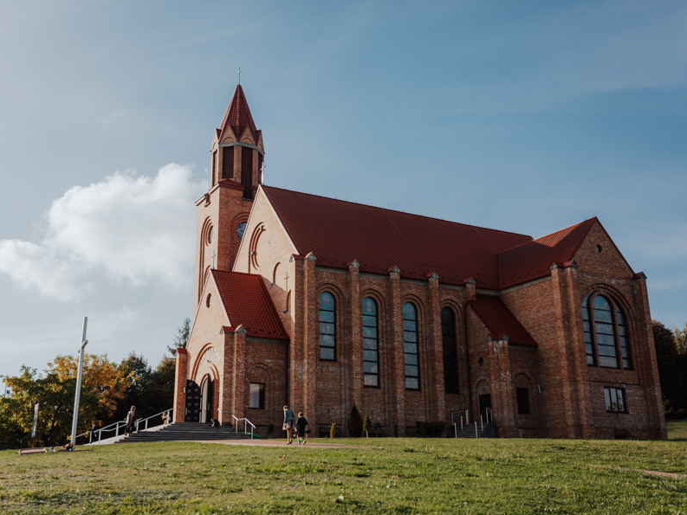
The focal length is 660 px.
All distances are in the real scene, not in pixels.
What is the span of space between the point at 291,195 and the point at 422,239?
8673 millimetres

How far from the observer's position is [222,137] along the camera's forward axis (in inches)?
1815

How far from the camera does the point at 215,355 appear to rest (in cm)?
3424

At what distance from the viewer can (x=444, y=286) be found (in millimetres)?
38632

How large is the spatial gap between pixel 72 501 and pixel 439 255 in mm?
31662

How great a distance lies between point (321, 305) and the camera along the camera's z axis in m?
34.4

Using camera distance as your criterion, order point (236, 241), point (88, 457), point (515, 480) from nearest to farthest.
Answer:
point (515, 480)
point (88, 457)
point (236, 241)

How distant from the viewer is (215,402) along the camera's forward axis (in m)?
33.2

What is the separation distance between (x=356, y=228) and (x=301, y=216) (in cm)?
353

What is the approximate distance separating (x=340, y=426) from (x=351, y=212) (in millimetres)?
13858

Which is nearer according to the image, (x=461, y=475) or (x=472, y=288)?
(x=461, y=475)

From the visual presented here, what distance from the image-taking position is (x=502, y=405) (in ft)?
114

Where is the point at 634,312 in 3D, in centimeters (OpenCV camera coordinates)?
(1686, 321, 3869)

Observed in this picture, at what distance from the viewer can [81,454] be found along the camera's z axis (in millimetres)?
19900

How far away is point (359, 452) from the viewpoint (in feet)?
60.0

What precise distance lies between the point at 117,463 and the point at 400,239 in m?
26.8

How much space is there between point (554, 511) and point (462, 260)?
29976mm

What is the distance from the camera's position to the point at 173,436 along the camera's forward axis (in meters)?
28.9

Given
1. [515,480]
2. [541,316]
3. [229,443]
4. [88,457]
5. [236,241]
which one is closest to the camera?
[515,480]

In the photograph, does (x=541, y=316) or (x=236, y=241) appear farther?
(x=236, y=241)

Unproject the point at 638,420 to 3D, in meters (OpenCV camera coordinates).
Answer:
(16.13, 8.90, 36.45)

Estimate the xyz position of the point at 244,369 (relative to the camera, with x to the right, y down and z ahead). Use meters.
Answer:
(-4.81, 5.45, 32.20)

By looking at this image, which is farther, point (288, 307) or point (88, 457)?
point (288, 307)
